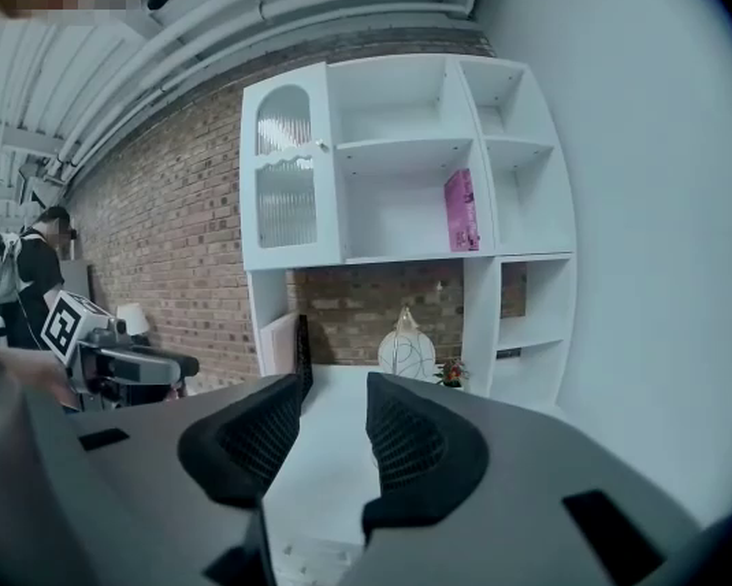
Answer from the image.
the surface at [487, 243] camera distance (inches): 21.0
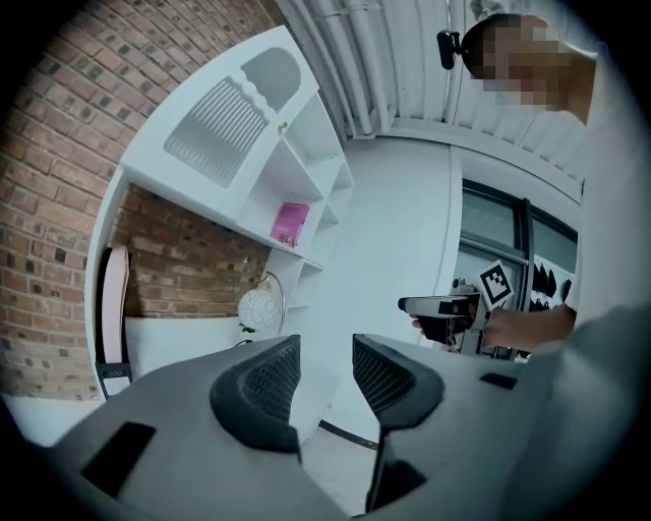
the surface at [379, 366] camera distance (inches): 3.1
